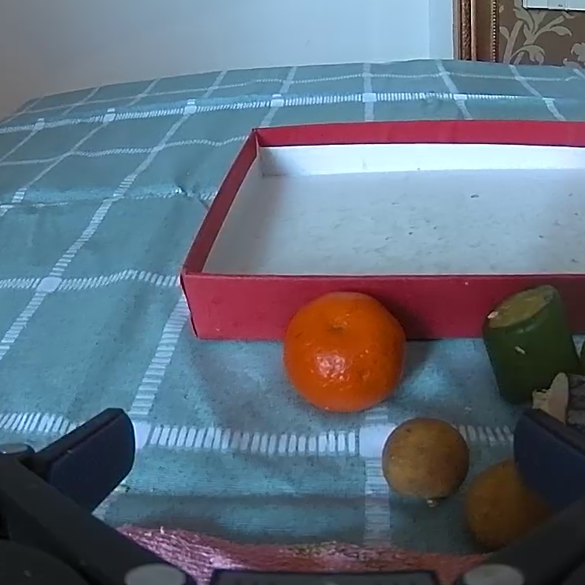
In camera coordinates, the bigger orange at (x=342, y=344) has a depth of 19.4 cm.
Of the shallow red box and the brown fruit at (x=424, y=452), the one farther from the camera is the shallow red box.
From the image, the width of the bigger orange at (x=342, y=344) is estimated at 4.2 cm.
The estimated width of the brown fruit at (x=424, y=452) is 2.7 cm.
